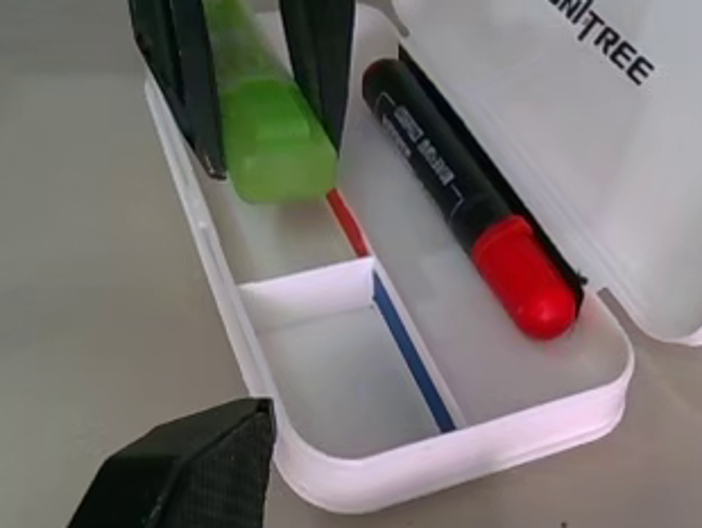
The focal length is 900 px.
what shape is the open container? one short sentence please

it's a shallow rectangle with rounded corners.

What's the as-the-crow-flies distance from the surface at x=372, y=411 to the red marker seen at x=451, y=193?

7.1 cm

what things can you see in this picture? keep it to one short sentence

there's an open white case, a black and red marker, a translucent green object and some black gripper parts.

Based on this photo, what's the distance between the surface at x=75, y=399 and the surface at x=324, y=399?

6.0 cm

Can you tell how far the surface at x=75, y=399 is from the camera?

22.3 cm

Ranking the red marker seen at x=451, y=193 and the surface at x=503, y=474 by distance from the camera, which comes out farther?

the red marker seen at x=451, y=193

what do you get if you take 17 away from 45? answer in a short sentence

45 minus 17 is 28.

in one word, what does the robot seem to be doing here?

packing

